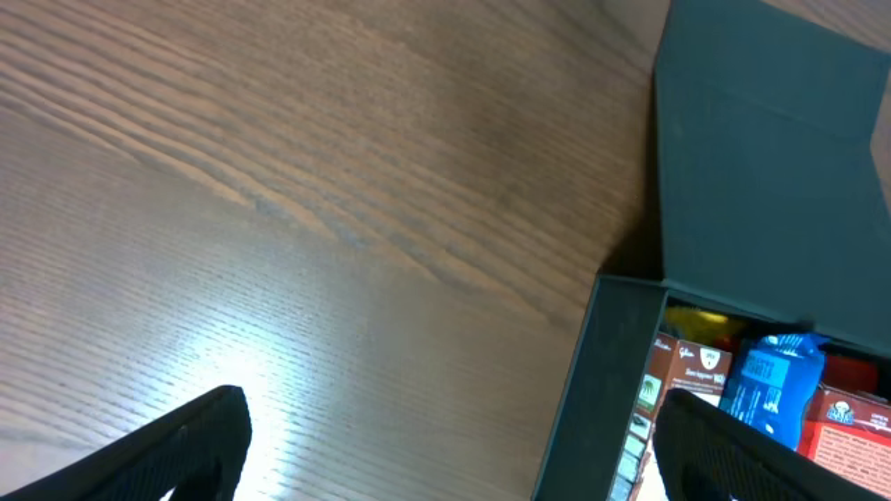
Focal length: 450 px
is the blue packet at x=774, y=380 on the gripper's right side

Yes.

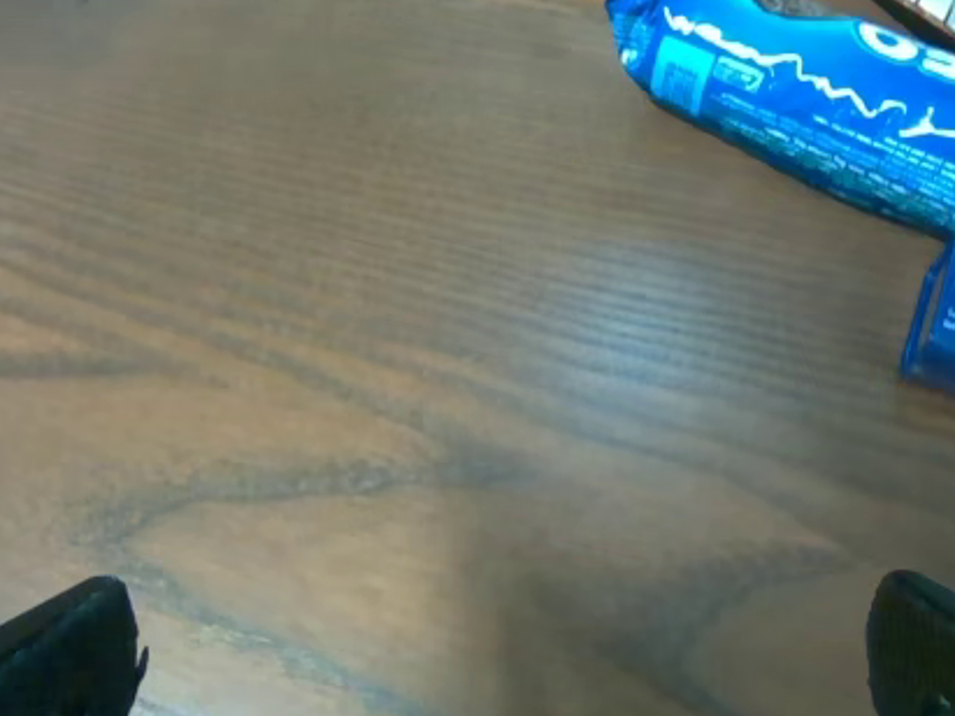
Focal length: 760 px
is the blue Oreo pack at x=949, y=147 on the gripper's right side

Yes.

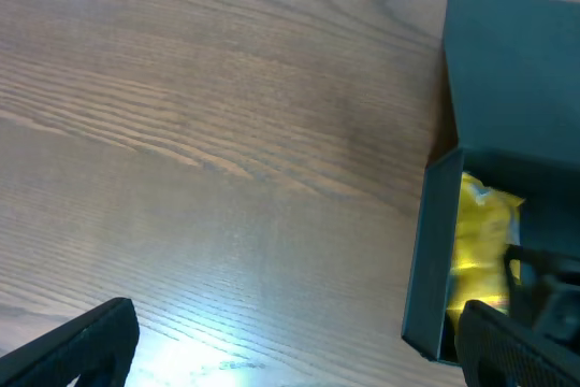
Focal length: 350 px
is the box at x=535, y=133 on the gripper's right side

Yes.

